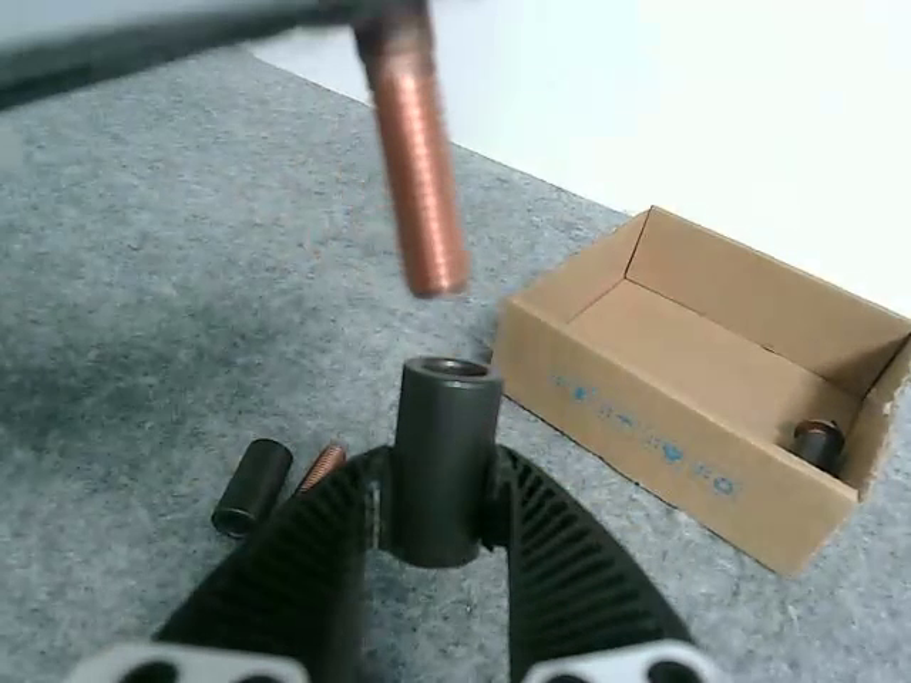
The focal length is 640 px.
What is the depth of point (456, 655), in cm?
20.6
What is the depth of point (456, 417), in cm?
11.5
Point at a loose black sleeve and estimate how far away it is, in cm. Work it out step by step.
Position in the image: (252, 487)
Opposite edges: (229, 537), (279, 442)
Apparent size = sqrt((279 - 229)^2 + (537 - 442)^2) = 107 px
Real size: about 3.8 cm
Depth = focal length * real size / apparent size = 640 * 3.8 / 107 = 22.7 cm
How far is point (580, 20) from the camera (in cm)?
44.0
